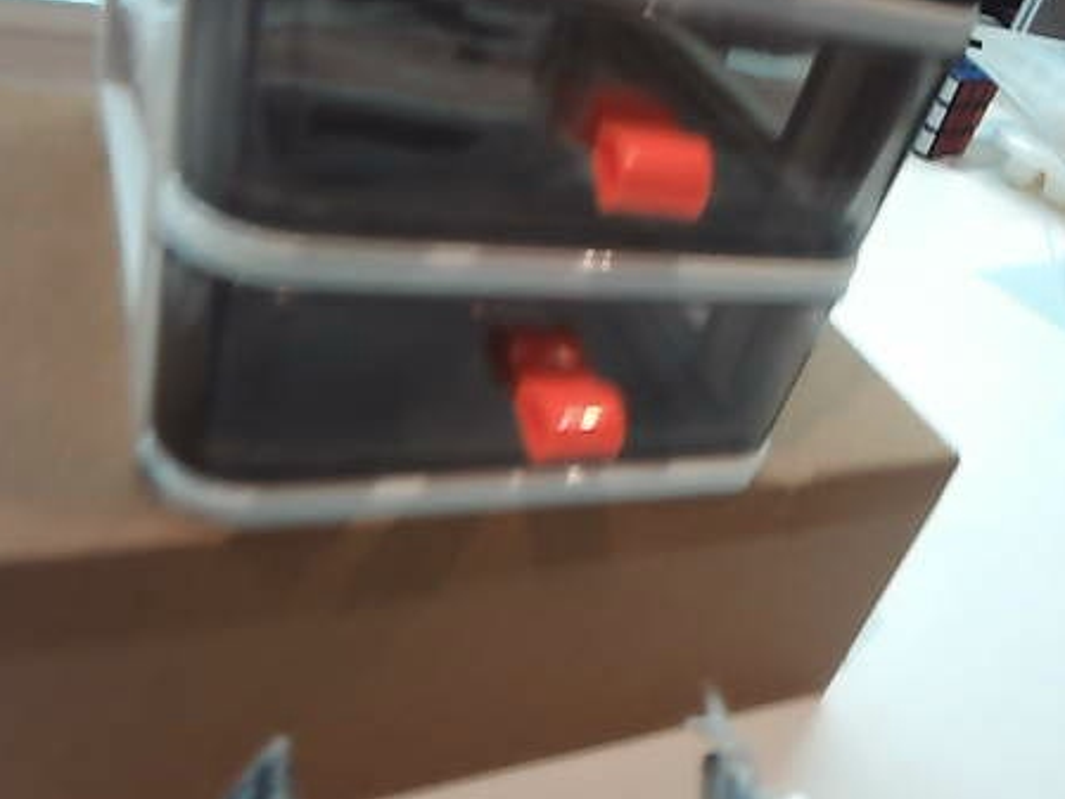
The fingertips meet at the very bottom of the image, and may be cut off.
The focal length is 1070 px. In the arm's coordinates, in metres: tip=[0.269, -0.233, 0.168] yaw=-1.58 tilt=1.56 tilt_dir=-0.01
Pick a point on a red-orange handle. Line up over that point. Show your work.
Red-orange handle: pixel (565, 418)
Going straight down, the gripper lands: below the image
Gap right in the image: about 0.007 m
Gap up in the image: about 0.097 m
Image right, in the arm's axes = (cos(yaw), sin(yaw)) = (cos(-1.58), sin(-1.58)) = (-0.009, -1.000)
Image up, in the arm's axes = (-sin(yaw), cos(yaw)) = (1.000, -0.009)
Move = gap right * image right + gap up * image up = 0.007 * (-0.009, -1.000) + 0.097 * (1.000, -0.009) = (0.097, -0.008) m
Goal = tip + move = (0.269, -0.233) + (0.097, -0.008) = (0.366, -0.241) m
Distance to move = sqrt(0.097^2 + (-0.008)^2) = 0.097 m
Lined up before moving (within 0.02 m)? 0.097 >= 0.02, so no
